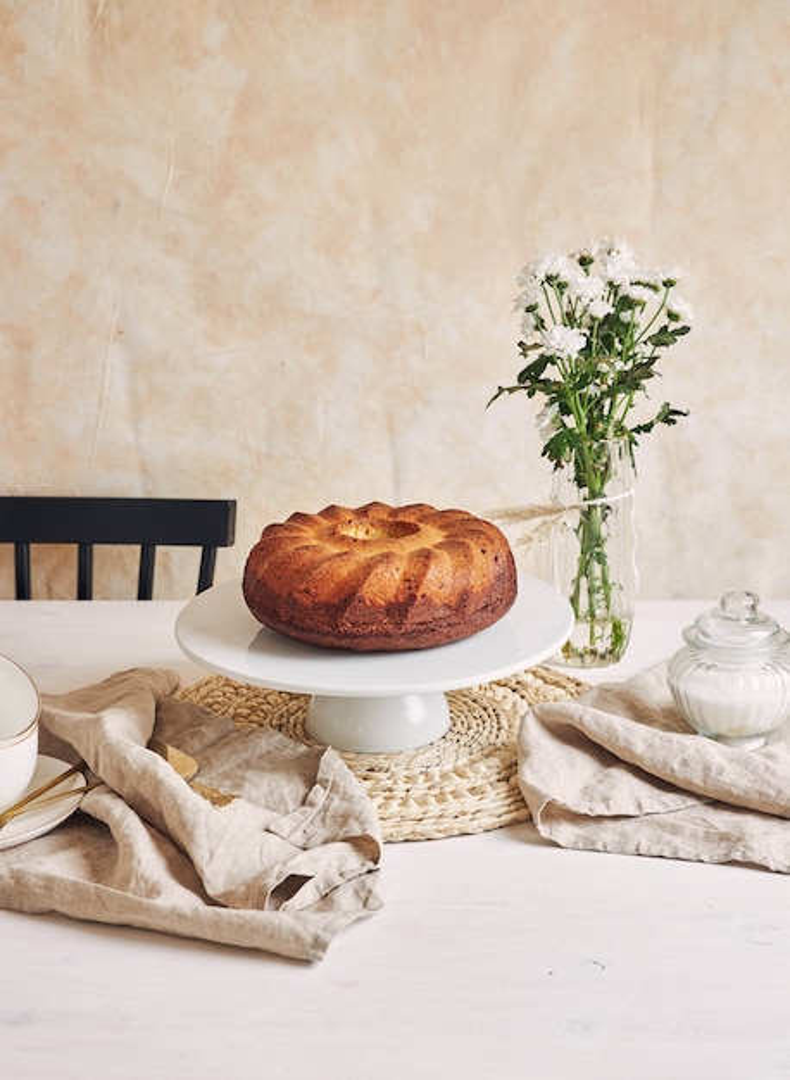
Question: Teleop here, how wide is the clear glass vase so I can set the jaws? (in cm)
Answer: 8

Question: Please determine how far apart the ring bundt cake at (378, 578) and the cake stand pedestal base at (378, 722) are. (in cm)
Answer: 13

Question: What depth does the camera see the woven rattan placemat at? (in cm)
Answer: 160

Question: Next: overall length of the cake stand pedestal base. (in cm)
Answer: 12

